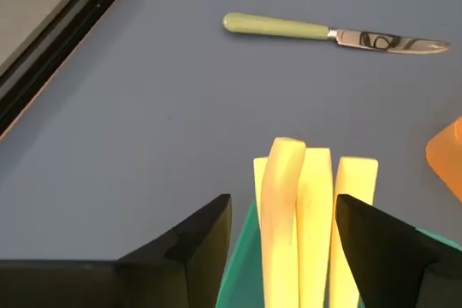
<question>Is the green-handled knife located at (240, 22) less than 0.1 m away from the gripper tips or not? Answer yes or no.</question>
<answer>No.</answer>
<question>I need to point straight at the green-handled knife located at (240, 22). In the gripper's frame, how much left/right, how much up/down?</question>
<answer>0.026 m left and 0.084 m up.</answer>
